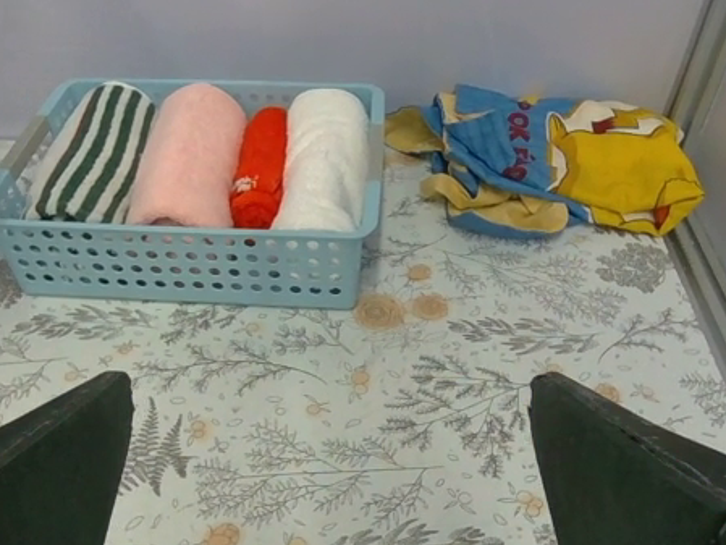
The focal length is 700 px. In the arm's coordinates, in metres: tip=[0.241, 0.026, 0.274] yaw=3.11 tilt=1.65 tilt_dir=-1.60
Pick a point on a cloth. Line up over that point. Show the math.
Cloth: at (86, 173)
Where the gripper would land: below the picture
Error right in the picture: about -0.197 m
Error up in the picture: about 0.350 m
Picture right, in the arm's axes = (cos(yaw), sin(yaw)) = (cos(3.11), sin(3.11)) = (-1.000, 0.032)
Picture up, in the arm's axes = (-sin(yaw), cos(yaw)) = (-0.032, -1.000)
Move = error right * picture right + error up * picture up = -0.197 * (-1.000, 0.032) + 0.350 * (-0.032, -1.000) = (0.186, -0.356) m
Goal = tip + move = (0.241, 0.026) + (0.186, -0.356) = (0.427, -0.330) m
Distance to move = sqrt(0.186^2 + (-0.356)^2) = 0.402 m
Lined up before moving (within 0.02 m)? 0.402 >= 0.02, so no
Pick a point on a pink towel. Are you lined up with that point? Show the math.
Pink towel: at (186, 172)
Where the gripper would land: below the picture
Error right in the picture: about -0.120 m
Error up in the picture: about 0.349 m
Picture right, in the arm's axes = (cos(yaw), sin(yaw)) = (cos(3.11), sin(3.11)) = (-1.000, 0.032)
Picture up, in the arm's axes = (-sin(yaw), cos(yaw)) = (-0.032, -1.000)
Move = error right * picture right + error up * picture up = -0.120 * (-1.000, 0.032) + 0.349 * (-0.032, -1.000) = (0.109, -0.353) m
Goal = tip + move = (0.241, 0.026) + (0.109, -0.353) = (0.350, -0.327) m
Distance to move = sqrt(0.109^2 + (-0.353)^2) = 0.369 m
Lined up (within 0.02 m)? 0.369 >= 0.02, so no
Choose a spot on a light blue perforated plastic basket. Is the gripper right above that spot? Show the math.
Light blue perforated plastic basket: at (71, 261)
Where the gripper would land: below the picture
Error right in the picture: about -0.203 m
Error up in the picture: about 0.291 m
Picture right, in the arm's axes = (cos(yaw), sin(yaw)) = (cos(3.11), sin(3.11)) = (-1.000, 0.032)
Picture up, in the arm's axes = (-sin(yaw), cos(yaw)) = (-0.032, -1.000)
Move = error right * picture right + error up * picture up = -0.203 * (-1.000, 0.032) + 0.291 * (-0.032, -1.000) = (0.194, -0.297) m
Goal = tip + move = (0.241, 0.026) + (0.194, -0.297) = (0.435, -0.271) m
Distance to move = sqrt(0.194^2 + (-0.297)^2) = 0.355 m
Lined up (within 0.02 m)? 0.355 >= 0.02, so no
